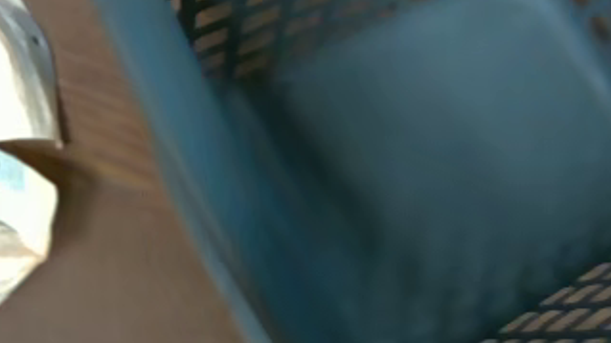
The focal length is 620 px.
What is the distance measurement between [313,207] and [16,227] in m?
0.187

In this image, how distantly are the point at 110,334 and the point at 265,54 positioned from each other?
0.211 meters

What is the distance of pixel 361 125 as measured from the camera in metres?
0.449

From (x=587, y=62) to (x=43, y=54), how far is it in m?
0.412

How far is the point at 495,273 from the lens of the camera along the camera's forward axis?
43.6 centimetres

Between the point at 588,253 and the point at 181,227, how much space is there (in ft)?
0.965

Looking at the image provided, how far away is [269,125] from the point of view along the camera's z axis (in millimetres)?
429

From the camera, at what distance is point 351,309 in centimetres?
39.9

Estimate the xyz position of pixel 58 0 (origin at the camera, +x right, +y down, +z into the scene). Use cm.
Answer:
(-18.1, -12.3, 45.7)

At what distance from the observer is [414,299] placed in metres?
0.413

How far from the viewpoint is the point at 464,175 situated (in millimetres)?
458

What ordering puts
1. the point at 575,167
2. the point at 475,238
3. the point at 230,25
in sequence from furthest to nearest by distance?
the point at 575,167, the point at 475,238, the point at 230,25

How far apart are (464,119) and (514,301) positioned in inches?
5.40

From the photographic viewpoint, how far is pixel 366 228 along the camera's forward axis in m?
0.422

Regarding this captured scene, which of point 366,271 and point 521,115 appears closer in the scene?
point 366,271

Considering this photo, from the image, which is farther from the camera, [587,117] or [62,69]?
[587,117]

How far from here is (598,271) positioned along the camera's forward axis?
1.423 feet

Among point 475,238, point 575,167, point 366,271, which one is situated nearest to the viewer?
point 366,271

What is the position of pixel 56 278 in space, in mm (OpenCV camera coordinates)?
(-162, 69, 388)

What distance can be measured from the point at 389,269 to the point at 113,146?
0.207 meters

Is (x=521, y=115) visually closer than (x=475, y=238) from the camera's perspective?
No

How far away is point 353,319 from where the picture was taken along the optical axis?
1.303 feet

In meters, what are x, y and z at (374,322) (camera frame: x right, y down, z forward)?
(0.044, 0.099, 0.400)
